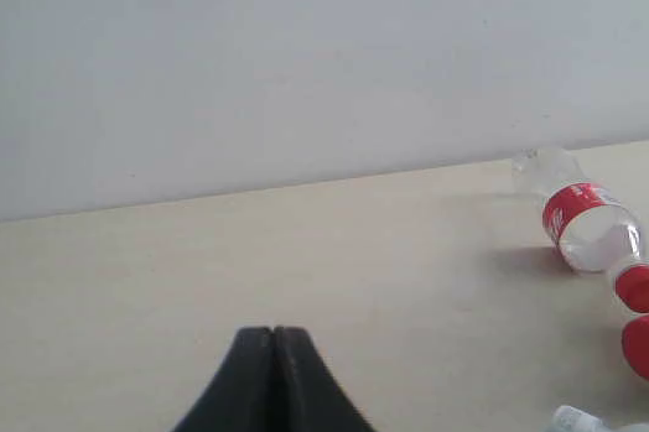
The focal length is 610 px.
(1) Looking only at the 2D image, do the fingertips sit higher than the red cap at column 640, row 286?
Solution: No.
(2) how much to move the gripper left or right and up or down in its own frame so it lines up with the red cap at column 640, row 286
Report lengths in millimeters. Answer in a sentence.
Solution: The sideways and vertical offset from the gripper's axis to the red cap at column 640, row 286 is 239 mm right and 115 mm down.
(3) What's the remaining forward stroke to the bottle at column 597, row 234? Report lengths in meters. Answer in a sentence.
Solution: Only counting the approach direction, the bottle at column 597, row 234 is forward of the fingertip plane by 0.339 m.
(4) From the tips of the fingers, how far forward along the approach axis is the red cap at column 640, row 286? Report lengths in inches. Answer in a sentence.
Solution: The along-axis distance from the fingertips to the red cap at column 640, row 286 works out to 10.1 in.
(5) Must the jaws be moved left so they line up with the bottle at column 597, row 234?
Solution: No.
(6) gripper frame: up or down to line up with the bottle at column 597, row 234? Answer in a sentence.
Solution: In the end effector's frame, the vertical direction toward the bottle at column 597, row 234 is down.
